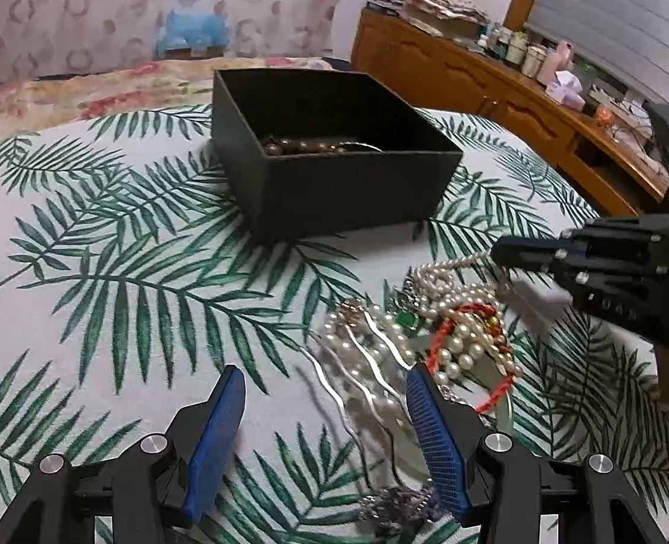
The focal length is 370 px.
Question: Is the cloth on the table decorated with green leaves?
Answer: Yes, it is.

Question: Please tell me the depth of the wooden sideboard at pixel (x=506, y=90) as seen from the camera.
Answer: 121.3cm.

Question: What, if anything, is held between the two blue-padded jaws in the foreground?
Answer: The two blue-padded jaws are open and do not appear to be holding anything.

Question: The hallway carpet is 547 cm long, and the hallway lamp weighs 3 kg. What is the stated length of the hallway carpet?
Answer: The stated length of the hallway carpet is 547 cm.

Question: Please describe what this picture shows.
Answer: The picture shows a pile of pearl and beaded jewelry on a covered table in front of an open black box, with robotic grippers nearby and a wooden sideboard in the background.

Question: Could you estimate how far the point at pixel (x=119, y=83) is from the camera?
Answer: 95.4cm.

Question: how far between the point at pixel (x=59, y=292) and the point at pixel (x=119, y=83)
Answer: 118.4cm.

